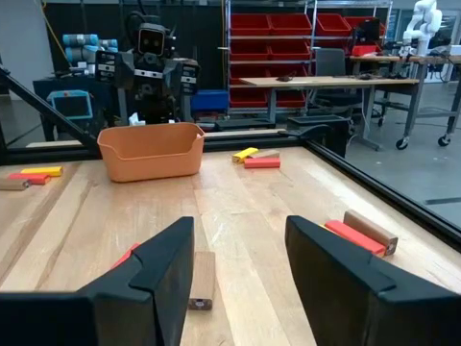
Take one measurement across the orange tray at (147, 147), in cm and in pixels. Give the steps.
Actual size ≈ 18.1 cm
Edges: (102, 155), (201, 148)
Size in pixels = √((201 - 102)² + (155 - 148)²) = 99 px
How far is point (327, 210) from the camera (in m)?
0.474
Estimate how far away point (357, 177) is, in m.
0.569
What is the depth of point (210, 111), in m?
3.754
